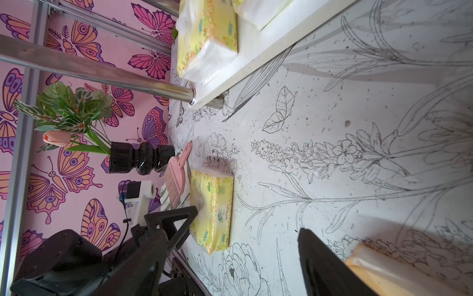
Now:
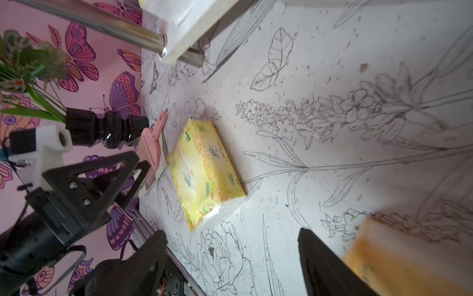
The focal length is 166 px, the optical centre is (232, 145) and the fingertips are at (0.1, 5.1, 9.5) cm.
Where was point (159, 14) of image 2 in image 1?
[192, 80]
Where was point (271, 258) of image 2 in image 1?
[285, 278]
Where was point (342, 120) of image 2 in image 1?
[335, 163]
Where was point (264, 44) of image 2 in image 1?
[272, 97]
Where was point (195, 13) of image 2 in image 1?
[219, 78]
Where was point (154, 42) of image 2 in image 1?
[185, 95]
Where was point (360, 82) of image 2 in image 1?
[346, 134]
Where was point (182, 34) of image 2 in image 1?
[208, 91]
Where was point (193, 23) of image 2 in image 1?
[217, 85]
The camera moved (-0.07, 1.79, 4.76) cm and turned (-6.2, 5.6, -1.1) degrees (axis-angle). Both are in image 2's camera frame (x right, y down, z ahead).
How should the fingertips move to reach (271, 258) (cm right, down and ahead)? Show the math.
Same point in image 1: (285, 278)
Lens distortion: small
Corrected for the turn = (285, 278) rotated by (6.2, -5.6, 1.1) degrees = (262, 249)
Shift in x = 262 − 271 = -9 px, too small to triangulate
Depth ≈ 18.2 cm
Right of the camera ≈ 4.3 cm
Down from the camera ≈ 11.6 cm
From the fingertips = (right, down, depth) − fingertips = (4.3, 11.6, 18.2) − (0.1, 5.1, 9.5) = (4.2, 6.5, 8.7) cm
Would closing now pinch that exact spot? no
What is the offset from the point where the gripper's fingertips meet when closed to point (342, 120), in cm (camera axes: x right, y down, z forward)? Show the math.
Same point in image 1: (335, 163)
Lens distortion: small
Corrected for the turn = (335, 163) rotated by (6.2, -5.6, 1.1) degrees = (313, 146)
Shift in x = 313 − 342 = -29 px
Pixels from centre = 313 − 232 = 81 px
Depth = (focal length × move right − pixels from centre × move ahead) ÷ shift = (166 × (-0.07) − 81 × 4.76) ÷ (-29) = (-11.62 − 385.56) ÷ (-29) = -397.18 ÷ (-29) = 13.7 cm
Right of the camera ≈ 9.1 cm
Down from the camera ≈ -1.9 cm
From the fingertips = (right, down, depth) − fingertips = (9.1, -1.9, 13.7) − (0.1, 5.1, 9.5) = (9.0, -7.0, 4.2) cm
Would closing now pinch that exact spot? no
